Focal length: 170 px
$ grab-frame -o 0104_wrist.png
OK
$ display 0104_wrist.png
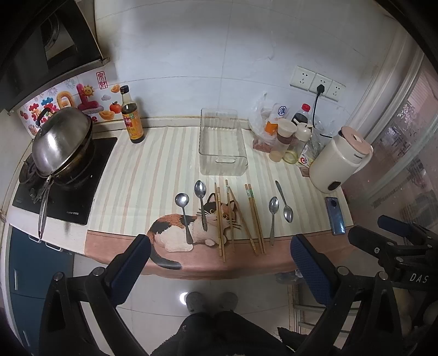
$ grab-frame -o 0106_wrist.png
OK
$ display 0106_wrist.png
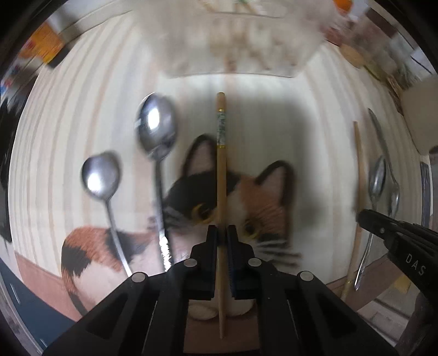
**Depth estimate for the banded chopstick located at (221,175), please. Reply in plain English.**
Measured from the camera, the banded chopstick located at (221,175) is 130 mm away.

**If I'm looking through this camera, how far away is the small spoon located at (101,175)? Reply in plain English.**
The distance between the lens and the small spoon located at (101,175) is 118 mm.

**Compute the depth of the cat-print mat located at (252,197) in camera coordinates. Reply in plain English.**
The distance between the lens and the cat-print mat located at (252,197) is 132 mm.

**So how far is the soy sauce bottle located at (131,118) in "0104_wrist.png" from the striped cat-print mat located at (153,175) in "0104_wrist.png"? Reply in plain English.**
The soy sauce bottle located at (131,118) in "0104_wrist.png" and the striped cat-print mat located at (153,175) in "0104_wrist.png" sit about 227 mm from each other.

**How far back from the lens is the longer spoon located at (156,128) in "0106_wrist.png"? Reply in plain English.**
The depth at the longer spoon located at (156,128) in "0106_wrist.png" is 118 mm.

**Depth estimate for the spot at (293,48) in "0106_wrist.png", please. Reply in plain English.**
From where the picture was taken, the spot at (293,48) in "0106_wrist.png" is about 95 mm away.

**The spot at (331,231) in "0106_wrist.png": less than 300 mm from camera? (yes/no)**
Yes

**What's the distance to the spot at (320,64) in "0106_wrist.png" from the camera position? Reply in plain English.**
From the lens, the spot at (320,64) in "0106_wrist.png" is about 146 mm away.

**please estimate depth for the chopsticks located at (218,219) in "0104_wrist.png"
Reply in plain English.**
Along the camera's viewing axis, the chopsticks located at (218,219) in "0104_wrist.png" is 487 mm out.

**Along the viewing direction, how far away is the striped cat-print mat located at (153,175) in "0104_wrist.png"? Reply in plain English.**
From the look of it, the striped cat-print mat located at (153,175) in "0104_wrist.png" is 542 mm from the camera.

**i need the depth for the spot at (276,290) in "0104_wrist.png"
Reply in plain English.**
Relative to the camera, the spot at (276,290) in "0104_wrist.png" sits at a depth of 1045 mm.

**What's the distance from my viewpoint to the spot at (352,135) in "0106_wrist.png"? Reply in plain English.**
The camera is separated from the spot at (352,135) in "0106_wrist.png" by 141 mm.

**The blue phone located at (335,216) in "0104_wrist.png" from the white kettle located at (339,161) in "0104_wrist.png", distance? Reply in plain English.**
A straight line from the blue phone located at (335,216) in "0104_wrist.png" to the white kettle located at (339,161) in "0104_wrist.png" would be 214 mm long.

